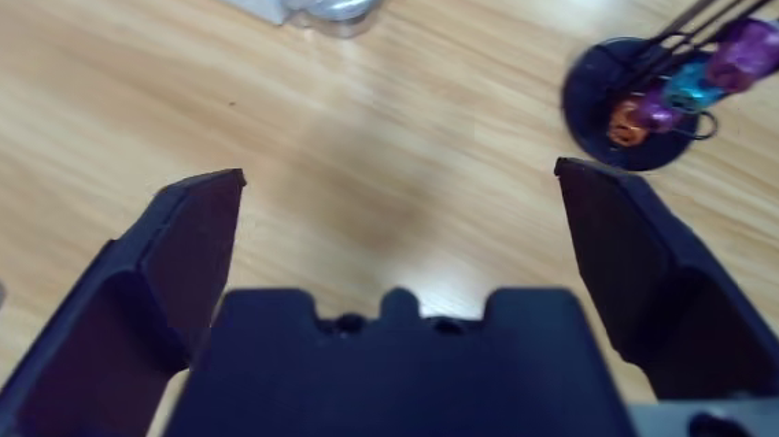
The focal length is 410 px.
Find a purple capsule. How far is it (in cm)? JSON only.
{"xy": [753, 47], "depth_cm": 19.1}
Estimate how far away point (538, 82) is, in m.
0.331
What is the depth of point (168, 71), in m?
0.323
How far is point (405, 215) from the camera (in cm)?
31.0
